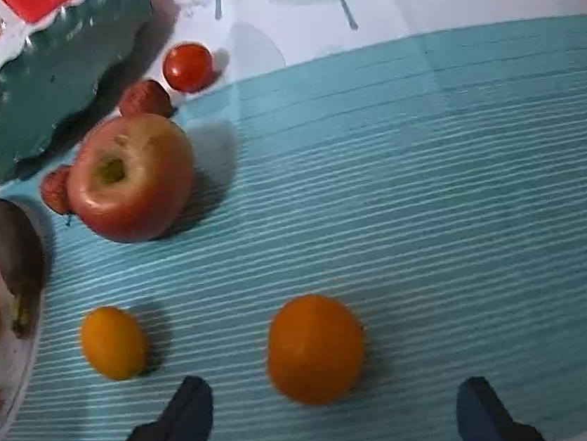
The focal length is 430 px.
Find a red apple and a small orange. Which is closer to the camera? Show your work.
Red apple: pixel (131, 171), depth: about 17.3 cm
Small orange: pixel (315, 342), depth: about 14.0 cm
Compare the depths: 14.0 < 17.3
Closer: small orange
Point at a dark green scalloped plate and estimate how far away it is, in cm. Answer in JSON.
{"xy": [42, 88], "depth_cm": 30.9}
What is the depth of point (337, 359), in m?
0.140
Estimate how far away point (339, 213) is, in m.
0.196
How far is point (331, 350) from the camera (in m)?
0.140
